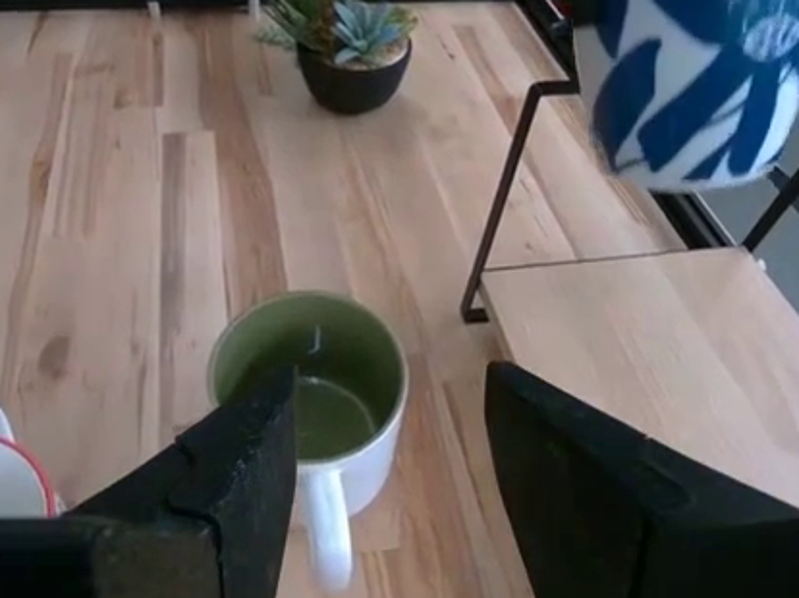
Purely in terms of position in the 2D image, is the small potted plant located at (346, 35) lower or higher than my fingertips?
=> higher
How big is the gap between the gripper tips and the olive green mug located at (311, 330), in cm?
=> approx. 23.5 centimeters
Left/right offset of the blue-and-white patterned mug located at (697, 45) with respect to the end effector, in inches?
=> right 4.2 inches
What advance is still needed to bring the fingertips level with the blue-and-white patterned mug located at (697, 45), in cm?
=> approx. 12.0 centimeters
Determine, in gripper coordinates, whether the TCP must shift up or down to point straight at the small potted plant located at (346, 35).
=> up
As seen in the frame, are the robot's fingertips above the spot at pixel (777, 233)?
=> no
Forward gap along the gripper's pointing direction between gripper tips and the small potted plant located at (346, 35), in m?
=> approx. 0.443 meters
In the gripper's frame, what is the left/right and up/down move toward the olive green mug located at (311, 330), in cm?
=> left 2.5 centimeters and down 9.0 centimeters
